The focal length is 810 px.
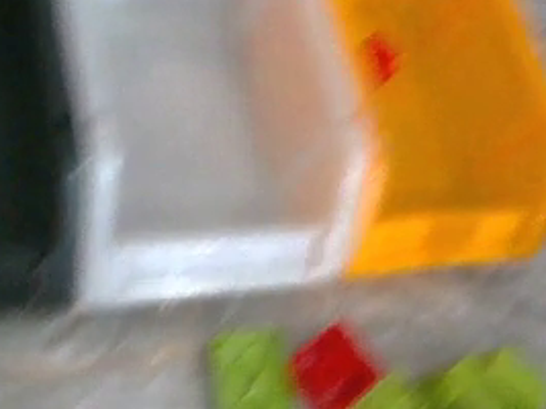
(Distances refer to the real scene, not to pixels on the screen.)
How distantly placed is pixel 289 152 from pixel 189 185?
2.03 inches

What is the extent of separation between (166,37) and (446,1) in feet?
0.54

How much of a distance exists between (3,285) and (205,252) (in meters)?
0.08

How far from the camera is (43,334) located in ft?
1.09

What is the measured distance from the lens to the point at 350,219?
35.5 cm

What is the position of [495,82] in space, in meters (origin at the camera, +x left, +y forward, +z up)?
(-0.120, 0.437, 0.066)

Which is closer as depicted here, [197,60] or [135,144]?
[135,144]

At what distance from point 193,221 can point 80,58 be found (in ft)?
0.35

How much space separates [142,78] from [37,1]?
0.318ft

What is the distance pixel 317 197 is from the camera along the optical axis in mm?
375

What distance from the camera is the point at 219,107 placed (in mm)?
416

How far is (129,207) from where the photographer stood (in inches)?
14.55

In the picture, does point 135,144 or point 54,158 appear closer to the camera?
point 54,158

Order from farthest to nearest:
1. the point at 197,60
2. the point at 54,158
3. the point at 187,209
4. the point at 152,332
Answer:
the point at 197,60
the point at 187,209
the point at 152,332
the point at 54,158

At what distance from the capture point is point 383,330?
400mm

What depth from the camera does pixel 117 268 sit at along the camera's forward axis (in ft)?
1.02

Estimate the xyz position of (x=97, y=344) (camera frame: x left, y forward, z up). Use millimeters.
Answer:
(75, 340, -59)

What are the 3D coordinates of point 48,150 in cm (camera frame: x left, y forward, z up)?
(8.6, 30.4, 2.1)

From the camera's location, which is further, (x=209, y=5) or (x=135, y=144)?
(x=209, y=5)

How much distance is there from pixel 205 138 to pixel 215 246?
8.9cm

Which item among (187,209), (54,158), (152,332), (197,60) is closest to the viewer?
(54,158)

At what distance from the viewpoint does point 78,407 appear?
32.6cm

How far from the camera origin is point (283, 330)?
378mm
